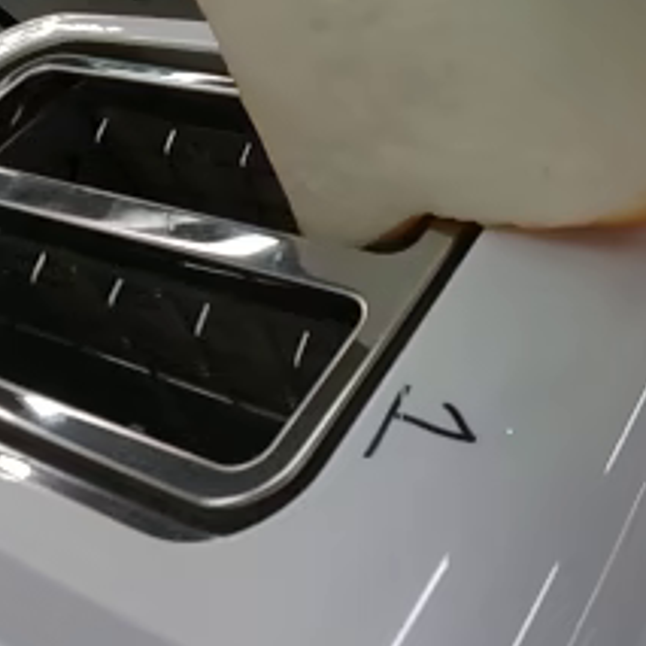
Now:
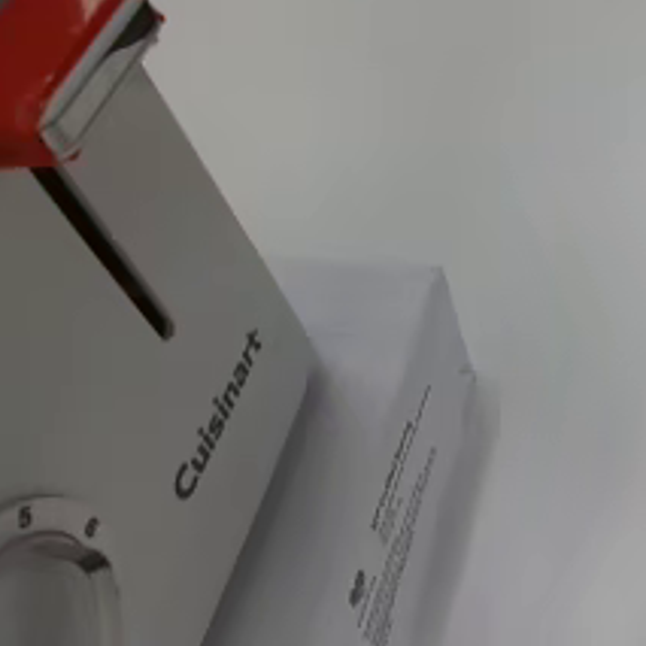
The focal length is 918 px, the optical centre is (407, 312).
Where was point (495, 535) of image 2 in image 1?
out of view
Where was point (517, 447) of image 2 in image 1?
out of view
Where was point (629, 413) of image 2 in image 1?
out of view
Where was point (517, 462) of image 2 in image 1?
out of view
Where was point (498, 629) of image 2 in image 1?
out of view
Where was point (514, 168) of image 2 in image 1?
out of view
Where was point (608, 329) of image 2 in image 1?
out of view
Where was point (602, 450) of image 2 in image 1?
out of view
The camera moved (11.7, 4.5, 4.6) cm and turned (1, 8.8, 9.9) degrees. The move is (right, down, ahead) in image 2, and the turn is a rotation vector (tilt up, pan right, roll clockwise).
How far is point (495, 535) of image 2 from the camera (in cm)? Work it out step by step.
Same point in image 1: out of view, so can't triangulate
Depth ≈ 27.0 cm
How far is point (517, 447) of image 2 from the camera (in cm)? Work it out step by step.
Same point in image 1: out of view, so can't triangulate
Depth ≈ 28.7 cm
